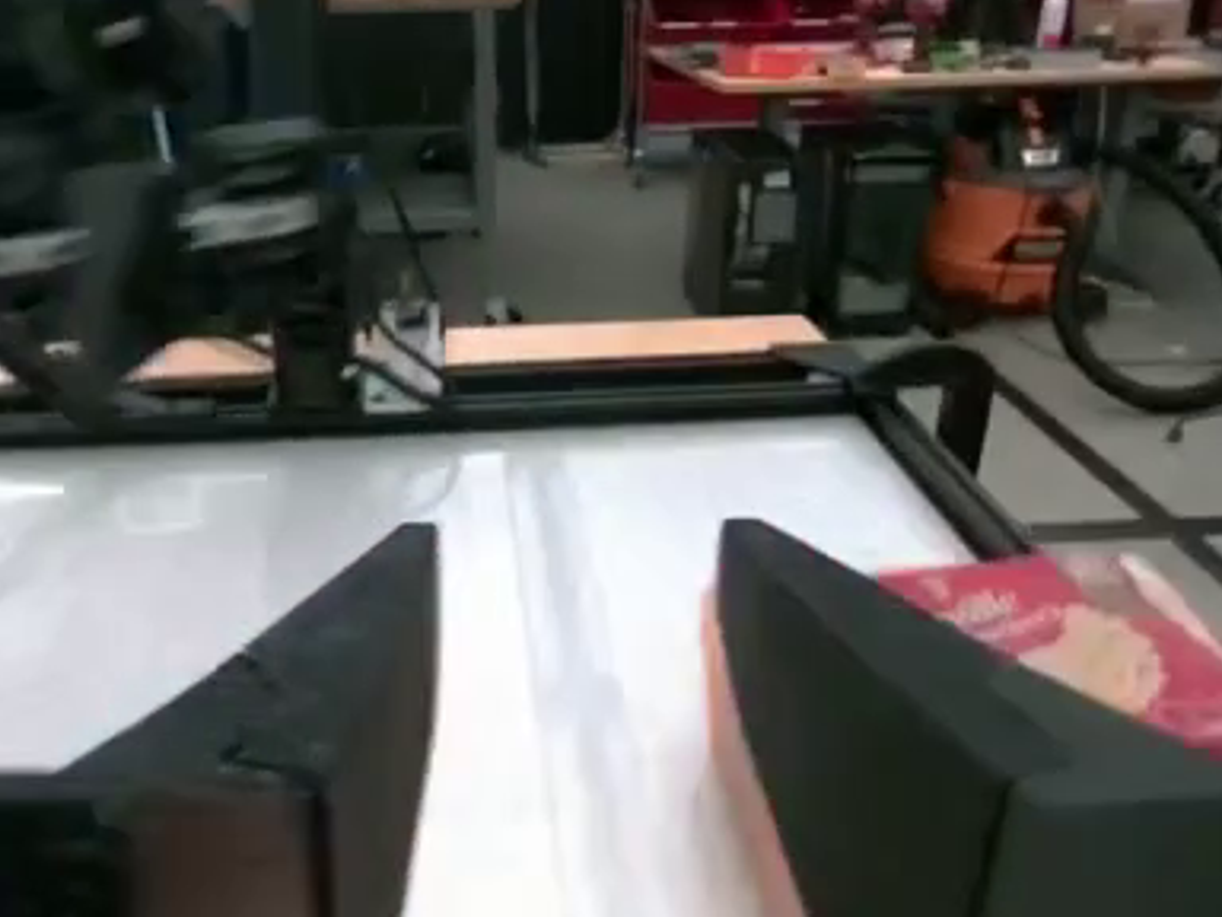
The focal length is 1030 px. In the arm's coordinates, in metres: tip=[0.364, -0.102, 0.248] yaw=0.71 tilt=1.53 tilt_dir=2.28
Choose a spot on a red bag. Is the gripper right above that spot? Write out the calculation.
Red bag: at (1093, 651)
Spot straight below the gripper: below the picture
Error right in the picture ≈ 0.200 m
Error up in the picture ≈ 0.204 m
Picture right, in the arm's axes = (cos(yaw), sin(yaw)) = (cos(0.71), sin(0.71)) = (0.758, 0.652)
Picture up, in the arm's axes = (-sin(yaw), cos(yaw)) = (-0.652, 0.758)
Move = error right × picture right + error up × picture up = 0.200 × (0.758, 0.652) + 0.204 × (-0.652, 0.758) = (0.019, 0.285) m
Target = tip + move = (0.364, -0.102) + (0.019, 0.285) = (0.383, 0.183) m
Distance to move = √(0.019² + 0.285²) = 0.286 m
Lined up (within 0.02 m)? 0.286 ≥ 0.02, so no
